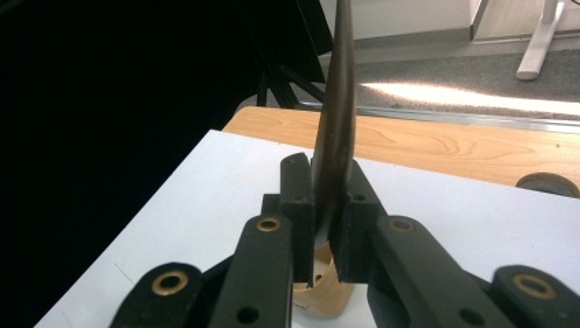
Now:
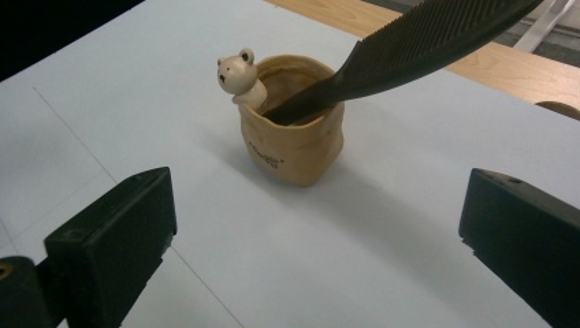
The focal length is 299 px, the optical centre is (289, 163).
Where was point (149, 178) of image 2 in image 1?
on the gripper
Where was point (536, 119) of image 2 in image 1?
[521, 203]
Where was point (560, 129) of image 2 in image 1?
[545, 207]
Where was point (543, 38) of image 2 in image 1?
[547, 49]
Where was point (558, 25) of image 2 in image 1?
[558, 31]
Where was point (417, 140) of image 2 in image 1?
hidden
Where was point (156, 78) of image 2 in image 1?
[201, 234]
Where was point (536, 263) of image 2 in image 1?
on the gripper
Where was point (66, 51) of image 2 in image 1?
[132, 224]
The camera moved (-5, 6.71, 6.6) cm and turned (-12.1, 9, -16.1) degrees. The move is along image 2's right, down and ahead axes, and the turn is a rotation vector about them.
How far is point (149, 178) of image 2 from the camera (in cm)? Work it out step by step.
Match in image 1: it moves with the camera, so can't triangulate
Depth by eye ≈ 8.2 cm
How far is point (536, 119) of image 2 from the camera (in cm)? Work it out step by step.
Match in image 1: (521, 203)
Lens distortion: small
Without the rotation = (521, 203) rotated by (12.1, -9, 16.1) degrees = (440, 189)
Disparity in x = 440 − 536 = -96 px
Pixels from centre = 440 − 289 = 151 px
Depth = (focal length × move right − pixels from centre × move ahead) / disparity = (299 × (-5) − 151 × 6.6) / (-96) = (-1495 − 996.6) / (-96) = -2491.6 / (-96) = 26.0 cm
